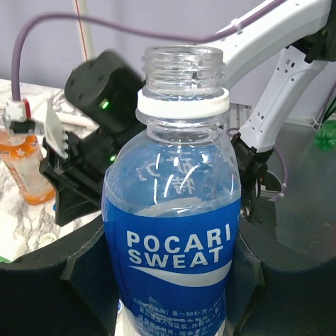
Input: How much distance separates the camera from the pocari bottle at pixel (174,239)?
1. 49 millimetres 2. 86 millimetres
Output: 2
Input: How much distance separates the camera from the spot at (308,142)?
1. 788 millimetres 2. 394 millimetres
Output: 1
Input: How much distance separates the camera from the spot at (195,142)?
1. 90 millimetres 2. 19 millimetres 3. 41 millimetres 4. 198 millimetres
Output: 1
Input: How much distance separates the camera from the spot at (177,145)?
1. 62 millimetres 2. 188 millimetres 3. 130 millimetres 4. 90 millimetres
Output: 4
